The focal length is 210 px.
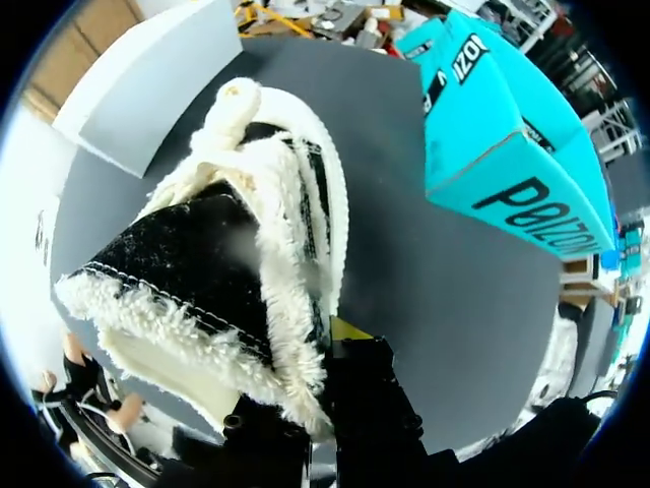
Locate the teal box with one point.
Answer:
(508, 133)

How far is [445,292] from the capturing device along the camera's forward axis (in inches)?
8.54

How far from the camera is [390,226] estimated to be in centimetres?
22.5

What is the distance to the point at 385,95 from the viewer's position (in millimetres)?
254

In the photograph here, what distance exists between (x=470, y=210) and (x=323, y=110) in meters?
0.224

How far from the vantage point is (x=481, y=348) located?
207 millimetres

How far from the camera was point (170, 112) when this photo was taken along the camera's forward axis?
213mm

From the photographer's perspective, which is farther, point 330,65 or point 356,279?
point 330,65

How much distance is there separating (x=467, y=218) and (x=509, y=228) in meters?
0.074

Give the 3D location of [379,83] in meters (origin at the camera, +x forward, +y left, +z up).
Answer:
(0.258, -0.083, 0.241)

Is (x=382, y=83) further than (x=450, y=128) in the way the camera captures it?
Yes

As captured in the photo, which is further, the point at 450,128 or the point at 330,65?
the point at 330,65

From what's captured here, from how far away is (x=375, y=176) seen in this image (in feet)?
0.764

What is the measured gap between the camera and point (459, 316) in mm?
213

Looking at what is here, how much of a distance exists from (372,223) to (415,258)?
63mm

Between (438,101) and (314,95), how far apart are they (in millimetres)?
167

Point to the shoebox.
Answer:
[151,80]

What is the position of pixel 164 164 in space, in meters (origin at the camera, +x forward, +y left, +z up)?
(0.226, 0.227, 0.109)

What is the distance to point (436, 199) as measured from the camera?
0.726 ft
